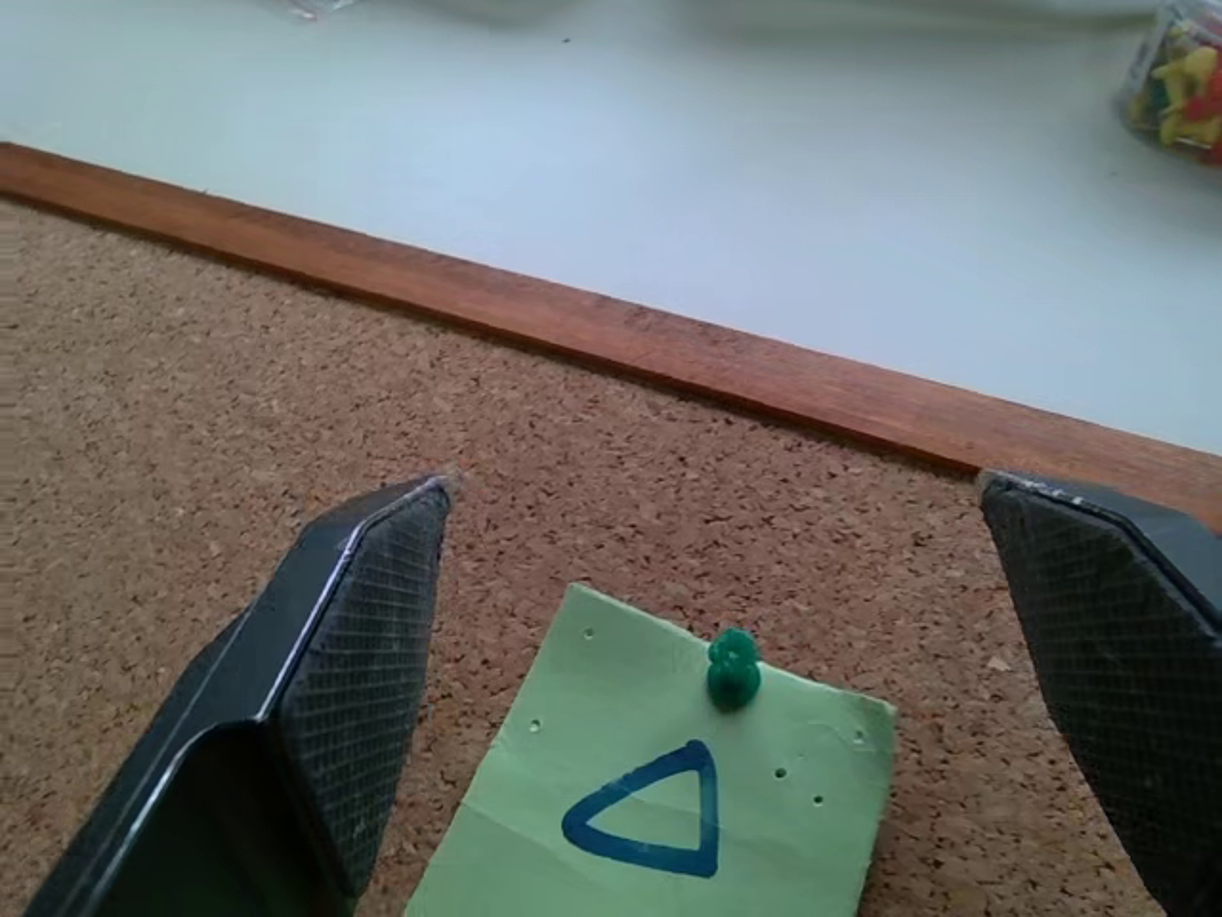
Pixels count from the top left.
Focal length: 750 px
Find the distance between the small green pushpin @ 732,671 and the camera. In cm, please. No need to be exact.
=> Depth: 11 centimeters.
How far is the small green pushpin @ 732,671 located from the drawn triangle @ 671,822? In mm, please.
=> About 23 millimeters.
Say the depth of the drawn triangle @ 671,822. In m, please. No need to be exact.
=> It's roughly 0.10 meters from the lens.
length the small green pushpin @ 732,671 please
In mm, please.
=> Approximately 12 millimeters.
